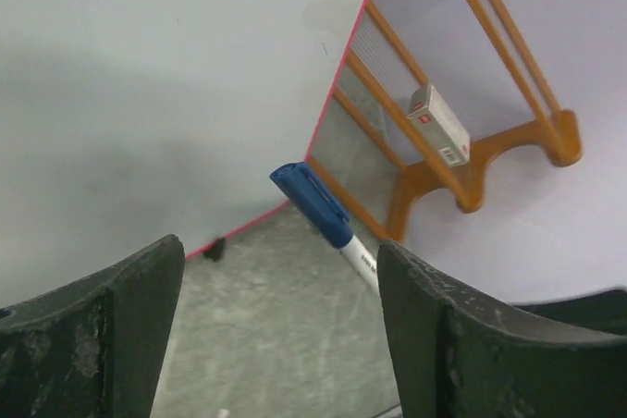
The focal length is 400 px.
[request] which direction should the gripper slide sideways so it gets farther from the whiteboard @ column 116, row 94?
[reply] right
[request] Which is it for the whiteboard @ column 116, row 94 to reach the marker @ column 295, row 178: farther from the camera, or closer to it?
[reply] closer
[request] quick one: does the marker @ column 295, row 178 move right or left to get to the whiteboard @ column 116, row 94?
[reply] left
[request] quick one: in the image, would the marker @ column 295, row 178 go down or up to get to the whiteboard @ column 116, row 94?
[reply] up
